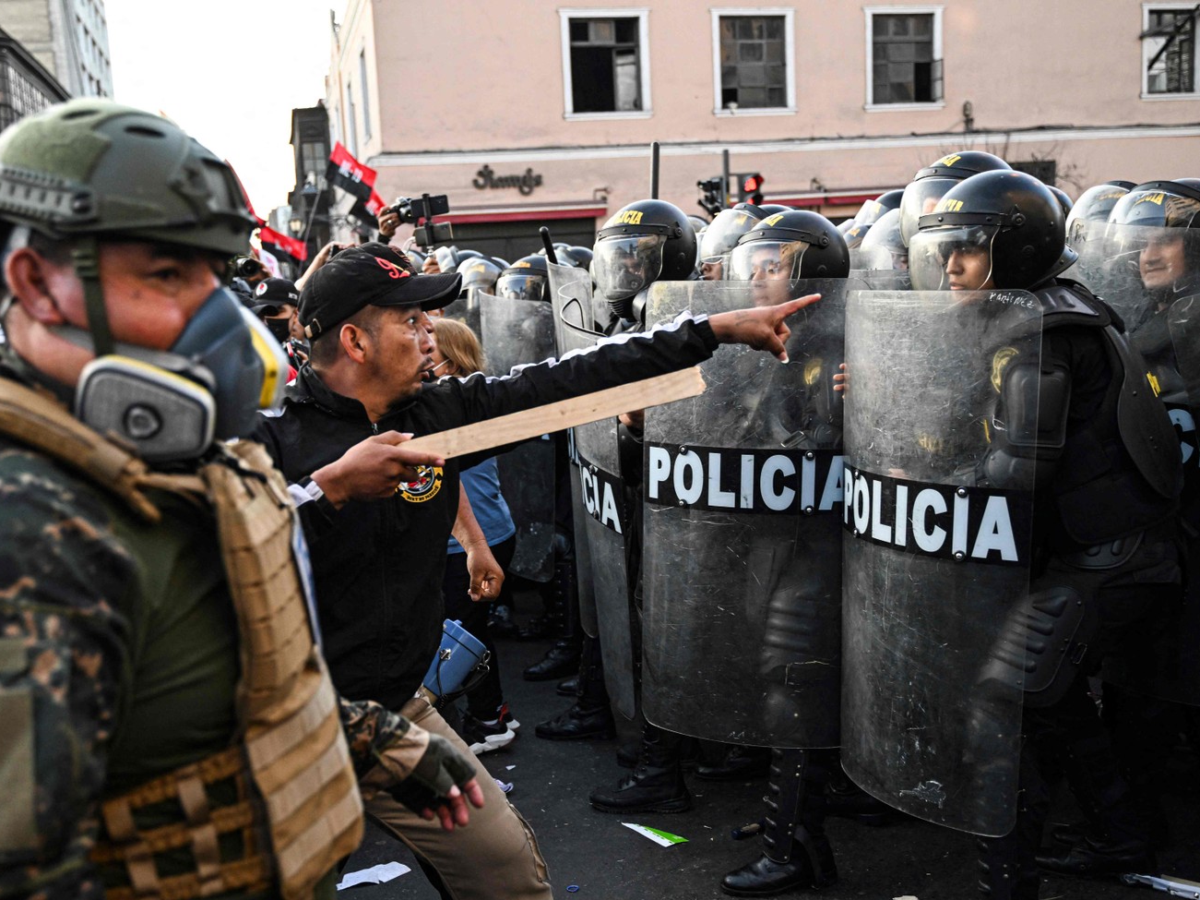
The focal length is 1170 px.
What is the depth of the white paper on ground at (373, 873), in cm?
407.4
